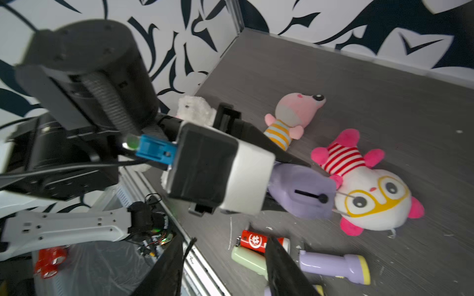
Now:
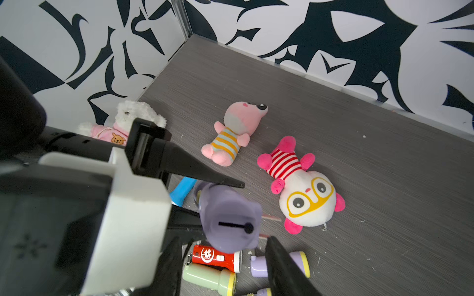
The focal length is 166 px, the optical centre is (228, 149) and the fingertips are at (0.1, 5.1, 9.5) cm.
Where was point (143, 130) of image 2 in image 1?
[225, 112]
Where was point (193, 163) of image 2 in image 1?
[266, 140]
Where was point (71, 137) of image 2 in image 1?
[171, 118]
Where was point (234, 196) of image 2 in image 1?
[308, 169]
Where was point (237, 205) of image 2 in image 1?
[312, 177]
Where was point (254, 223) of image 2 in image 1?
[328, 195]
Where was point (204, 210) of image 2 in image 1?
[278, 180]
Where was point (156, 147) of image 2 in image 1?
[236, 125]
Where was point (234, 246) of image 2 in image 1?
[310, 213]
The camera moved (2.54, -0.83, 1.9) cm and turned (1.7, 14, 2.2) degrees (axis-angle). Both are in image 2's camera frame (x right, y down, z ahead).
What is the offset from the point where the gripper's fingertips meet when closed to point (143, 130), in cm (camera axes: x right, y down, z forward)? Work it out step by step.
In image 1: (225, 112)
Lens distortion: small
Corrected for the turn = (225, 112) rotated by (-1.7, -14, -2.2) degrees = (182, 117)
Shift in x = 182 - 143 = 39 px
Pixels from centre = 182 - 228 = -46 px
Depth = (focal length * move right - pixels from centre * move ahead) / shift = (166 * 2.54 - (-46) * 1.9) / 39 = (421.64 - (-87.4)) / 39 = 509.04 / 39 = 13.1 cm
Right of the camera = (x - centre x) * depth / focal length = (143 - 228) * 13.1 / 166 = -6.7 cm
Down from the camera = (y - centre y) * depth / focal length = (130 - 149) * 13.1 / 166 = -1.5 cm
Offset = (right, down, depth) - fingertips = (-6.7, -1.5, 13.1) - (0.1, 5.1, 9.5) = (-6.8, -6.6, 3.6) cm
If I closed now, would that point be between the fingertips? no
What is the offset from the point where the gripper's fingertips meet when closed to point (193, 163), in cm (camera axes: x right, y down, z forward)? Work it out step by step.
In image 1: (266, 140)
Lens distortion: small
Corrected for the turn = (266, 140) rotated by (-1.7, -14, -2.2) degrees = (225, 144)
Shift in x = 225 - 193 = 32 px
Pixels from centre = 225 - 228 = -3 px
Depth = (focal length * move right - pixels from centre * move ahead) / shift = (166 * 2.54 - (-3) * 1.9) / 32 = (421.64 - (-5.7)) / 32 = 427.34 / 32 = 13.4 cm
Right of the camera = (x - centre x) * depth / focal length = (193 - 228) * 13.4 / 166 = -2.8 cm
Down from the camera = (y - centre y) * depth / focal length = (163 - 149) * 13.4 / 166 = 1.1 cm
Offset = (right, down, depth) - fingertips = (-2.8, 1.1, 13.4) - (0.1, 5.1, 9.5) = (-2.9, -4.0, 3.9) cm
If I closed now, would that point be between the fingertips? no
